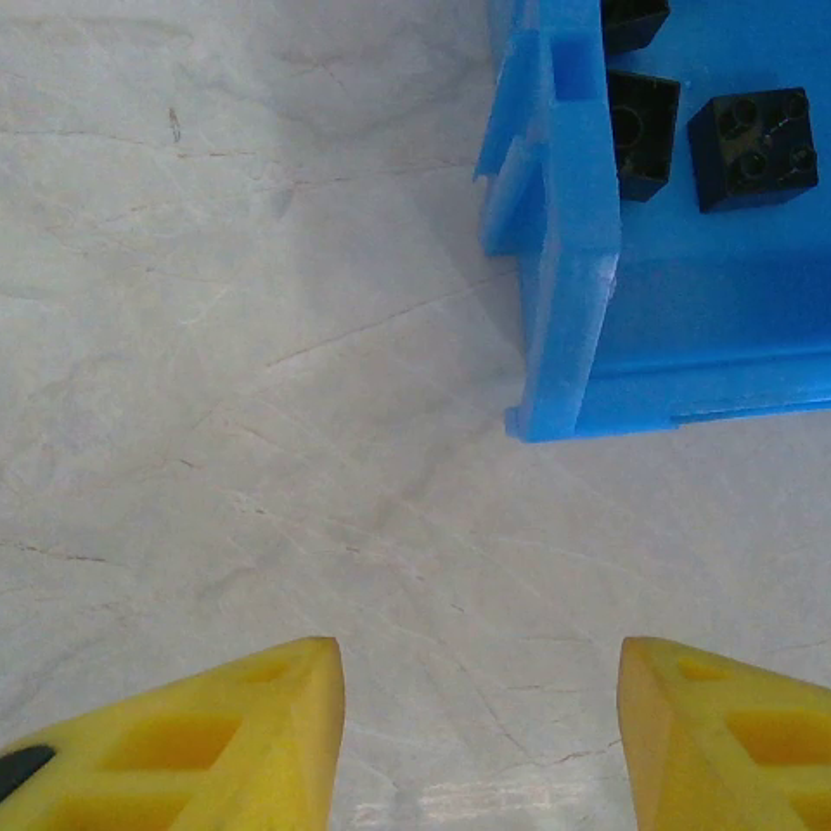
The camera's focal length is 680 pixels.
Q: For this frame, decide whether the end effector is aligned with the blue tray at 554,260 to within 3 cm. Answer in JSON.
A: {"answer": false}
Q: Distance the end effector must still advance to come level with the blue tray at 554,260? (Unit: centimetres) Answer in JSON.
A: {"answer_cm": 5.4}
